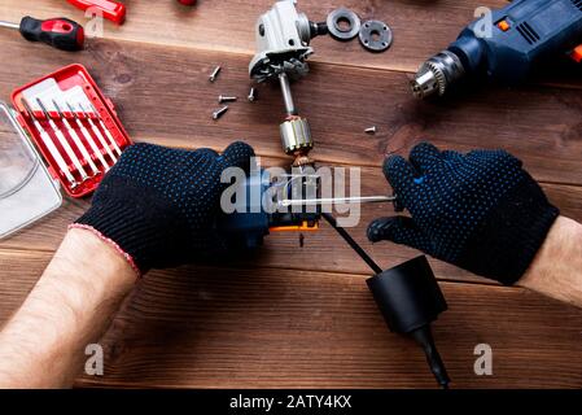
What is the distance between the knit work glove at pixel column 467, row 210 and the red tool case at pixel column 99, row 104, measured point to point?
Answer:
About 39.9cm apart.
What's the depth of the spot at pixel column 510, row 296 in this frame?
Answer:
92.4cm, roughly.
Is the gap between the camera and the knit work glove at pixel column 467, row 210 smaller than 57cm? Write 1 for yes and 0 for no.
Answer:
0
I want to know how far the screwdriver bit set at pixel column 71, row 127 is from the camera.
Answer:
The screwdriver bit set at pixel column 71, row 127 sits about 91.3cm away.
